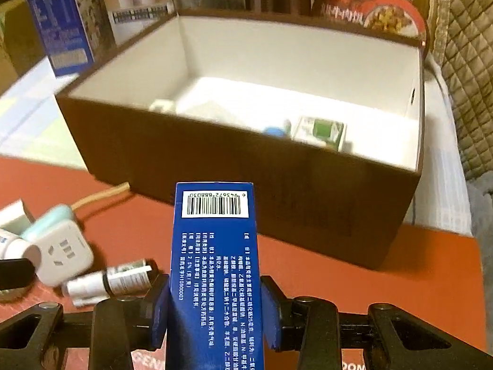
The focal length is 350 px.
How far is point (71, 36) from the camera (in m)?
0.55
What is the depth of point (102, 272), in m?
0.29
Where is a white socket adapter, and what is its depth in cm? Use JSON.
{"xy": [63, 254], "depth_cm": 29.6}
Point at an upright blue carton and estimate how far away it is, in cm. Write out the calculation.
Pixel: (216, 279)
Edges: (169, 282), (260, 282)
Apparent size = 260 - 169 = 91 px
Real size ≈ 3.4 cm
Depth = focal length × real size / apparent size = 350 × 3.4 / 91 = 13.1 cm
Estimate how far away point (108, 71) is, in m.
0.38
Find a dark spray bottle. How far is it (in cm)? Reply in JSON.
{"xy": [116, 280], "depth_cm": 28.7}
